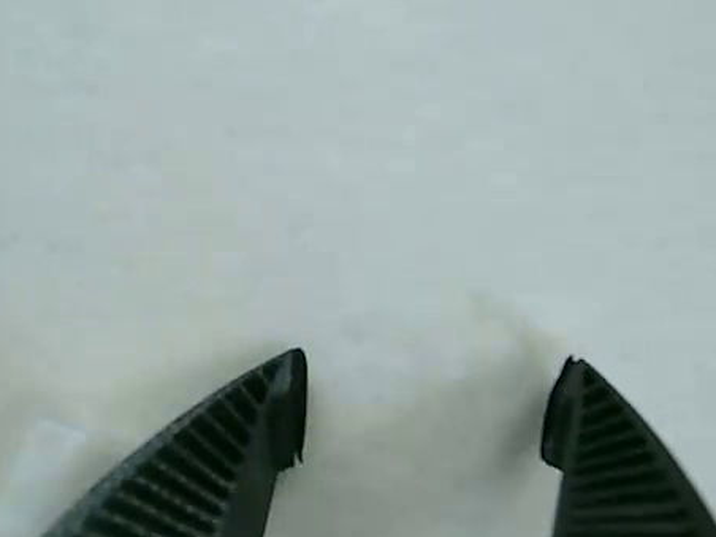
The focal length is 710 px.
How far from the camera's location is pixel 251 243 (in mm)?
152

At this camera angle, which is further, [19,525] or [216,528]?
[19,525]

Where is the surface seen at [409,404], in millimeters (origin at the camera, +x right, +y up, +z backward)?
(11, -29, -149)

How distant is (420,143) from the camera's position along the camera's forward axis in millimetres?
163

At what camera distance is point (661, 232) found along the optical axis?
16.6 centimetres

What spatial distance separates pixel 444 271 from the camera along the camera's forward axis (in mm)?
156

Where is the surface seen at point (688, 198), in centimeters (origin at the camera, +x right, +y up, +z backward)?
(7.7, 1.6, -16.9)

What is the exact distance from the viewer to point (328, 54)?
16.5 centimetres

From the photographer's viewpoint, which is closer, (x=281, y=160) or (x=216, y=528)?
(x=216, y=528)

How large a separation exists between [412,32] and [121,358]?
0.322 feet

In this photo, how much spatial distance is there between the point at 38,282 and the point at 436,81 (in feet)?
0.319

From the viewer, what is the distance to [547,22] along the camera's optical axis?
0.574 ft

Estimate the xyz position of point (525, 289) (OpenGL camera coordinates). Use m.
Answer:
(0.037, -0.005, -0.158)

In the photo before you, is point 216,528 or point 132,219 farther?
point 132,219

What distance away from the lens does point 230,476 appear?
103mm

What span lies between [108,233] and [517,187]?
9.0 centimetres

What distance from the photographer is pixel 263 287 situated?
0.150 meters

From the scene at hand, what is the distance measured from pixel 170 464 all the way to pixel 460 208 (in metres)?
0.087

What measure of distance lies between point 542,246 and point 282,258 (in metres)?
0.058

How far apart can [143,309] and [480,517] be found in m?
0.082

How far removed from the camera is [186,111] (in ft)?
0.515
